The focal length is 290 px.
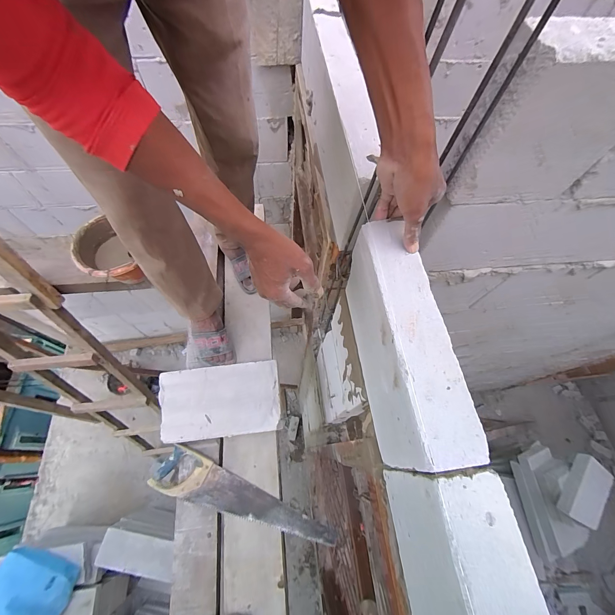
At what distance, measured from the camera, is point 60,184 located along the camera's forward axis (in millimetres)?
1424

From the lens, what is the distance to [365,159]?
51.0cm

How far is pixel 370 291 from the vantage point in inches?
17.73

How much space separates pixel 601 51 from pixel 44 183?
1.92m

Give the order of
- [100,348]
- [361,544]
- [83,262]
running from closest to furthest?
[361,544] → [83,262] → [100,348]

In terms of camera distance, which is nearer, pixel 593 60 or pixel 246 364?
pixel 593 60

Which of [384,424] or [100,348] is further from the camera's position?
[100,348]

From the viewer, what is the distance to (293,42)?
952mm

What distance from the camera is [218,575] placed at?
78.3 cm

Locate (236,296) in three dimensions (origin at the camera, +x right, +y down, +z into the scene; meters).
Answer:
(-0.258, -0.040, 1.062)

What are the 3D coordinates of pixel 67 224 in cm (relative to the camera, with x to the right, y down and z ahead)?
(-125.8, -43.8, 153.8)

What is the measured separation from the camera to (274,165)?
1.38m

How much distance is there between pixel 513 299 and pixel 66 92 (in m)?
1.02

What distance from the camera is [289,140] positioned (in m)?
1.30

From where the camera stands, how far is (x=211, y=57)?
19.43 inches

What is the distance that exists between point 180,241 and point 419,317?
539mm

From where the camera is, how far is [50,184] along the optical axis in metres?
1.40

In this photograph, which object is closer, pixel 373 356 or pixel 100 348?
pixel 373 356

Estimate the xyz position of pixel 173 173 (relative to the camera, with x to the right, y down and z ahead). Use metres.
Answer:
(-0.152, -0.153, 0.334)

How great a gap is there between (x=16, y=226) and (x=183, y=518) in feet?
5.78

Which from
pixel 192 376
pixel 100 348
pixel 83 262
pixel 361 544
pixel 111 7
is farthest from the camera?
pixel 100 348

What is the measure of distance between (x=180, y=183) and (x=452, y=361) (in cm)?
39.1

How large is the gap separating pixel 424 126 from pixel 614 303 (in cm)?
115.8
